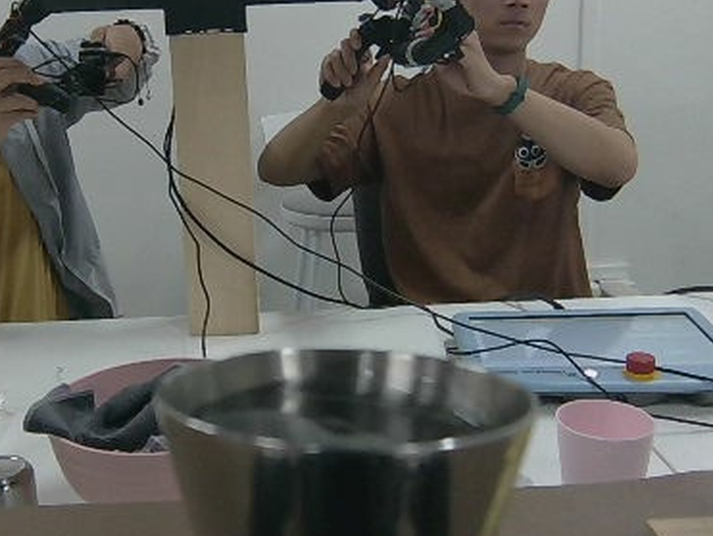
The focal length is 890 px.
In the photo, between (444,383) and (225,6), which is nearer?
(444,383)

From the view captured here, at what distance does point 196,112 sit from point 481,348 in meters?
0.449

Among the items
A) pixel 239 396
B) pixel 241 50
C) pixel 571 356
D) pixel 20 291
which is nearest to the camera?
pixel 239 396

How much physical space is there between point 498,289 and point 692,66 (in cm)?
132.7

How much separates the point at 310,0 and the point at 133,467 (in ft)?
2.130

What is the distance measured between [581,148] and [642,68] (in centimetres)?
124.0

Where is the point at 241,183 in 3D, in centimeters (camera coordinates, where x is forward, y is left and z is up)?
(113.3, 14.7, 10.8)

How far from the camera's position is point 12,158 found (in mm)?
1400

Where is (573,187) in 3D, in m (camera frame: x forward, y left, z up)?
(1.528, -0.357, 0.135)

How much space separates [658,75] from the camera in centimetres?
253.7

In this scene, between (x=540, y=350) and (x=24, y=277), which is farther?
(x=24, y=277)

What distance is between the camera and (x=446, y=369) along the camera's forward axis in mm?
241

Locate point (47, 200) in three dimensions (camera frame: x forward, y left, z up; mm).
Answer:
(1459, 520, 113)

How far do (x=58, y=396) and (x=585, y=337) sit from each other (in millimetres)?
617

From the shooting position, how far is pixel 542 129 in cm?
140.7

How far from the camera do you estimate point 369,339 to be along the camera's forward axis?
116.1 cm

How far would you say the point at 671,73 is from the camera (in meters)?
2.544

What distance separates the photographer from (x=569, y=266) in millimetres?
1556

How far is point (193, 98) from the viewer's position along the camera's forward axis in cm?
109.7

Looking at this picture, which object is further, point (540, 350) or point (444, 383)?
point (540, 350)

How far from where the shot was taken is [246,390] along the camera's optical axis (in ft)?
0.764

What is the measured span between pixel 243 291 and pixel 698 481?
66.9cm

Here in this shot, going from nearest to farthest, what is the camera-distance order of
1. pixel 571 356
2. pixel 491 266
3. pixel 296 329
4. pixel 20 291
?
pixel 571 356, pixel 296 329, pixel 20 291, pixel 491 266
